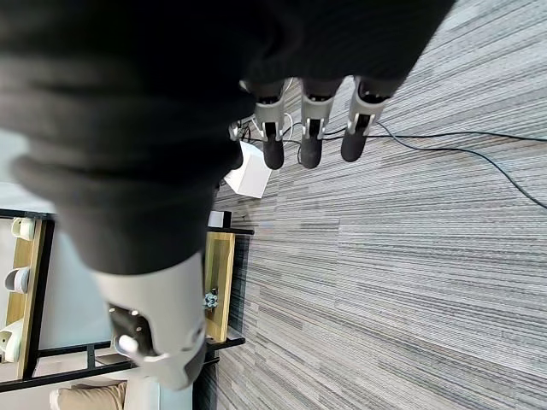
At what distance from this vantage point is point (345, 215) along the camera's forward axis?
0.849m

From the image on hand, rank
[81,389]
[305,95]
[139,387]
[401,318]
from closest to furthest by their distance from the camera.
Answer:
[305,95]
[401,318]
[139,387]
[81,389]

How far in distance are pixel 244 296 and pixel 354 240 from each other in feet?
2.202

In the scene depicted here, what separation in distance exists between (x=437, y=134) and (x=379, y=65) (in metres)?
0.722

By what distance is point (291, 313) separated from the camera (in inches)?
39.57

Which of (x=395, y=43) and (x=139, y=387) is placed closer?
(x=395, y=43)

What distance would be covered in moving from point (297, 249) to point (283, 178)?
317mm

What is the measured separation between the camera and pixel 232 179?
3.972 ft

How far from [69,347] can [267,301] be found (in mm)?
831

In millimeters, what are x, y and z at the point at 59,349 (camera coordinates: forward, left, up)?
(1054, 806, -528)

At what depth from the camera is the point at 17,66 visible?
3.3cm

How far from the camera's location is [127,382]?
1.428m

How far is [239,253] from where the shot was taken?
4.505ft

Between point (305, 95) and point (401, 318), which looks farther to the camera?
point (401, 318)

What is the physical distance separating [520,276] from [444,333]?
192 mm

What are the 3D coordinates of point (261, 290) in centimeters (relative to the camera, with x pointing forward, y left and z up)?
(117.4, -0.1, -32.4)

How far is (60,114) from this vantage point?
3.7cm

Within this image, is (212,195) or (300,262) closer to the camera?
(212,195)

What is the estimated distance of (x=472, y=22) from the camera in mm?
596

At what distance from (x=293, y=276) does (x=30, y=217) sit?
3.016ft

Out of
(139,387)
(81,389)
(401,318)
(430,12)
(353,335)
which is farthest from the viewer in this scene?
(81,389)

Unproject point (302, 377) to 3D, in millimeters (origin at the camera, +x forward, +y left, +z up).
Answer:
(925, -143, -555)

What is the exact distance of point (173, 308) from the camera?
62 mm
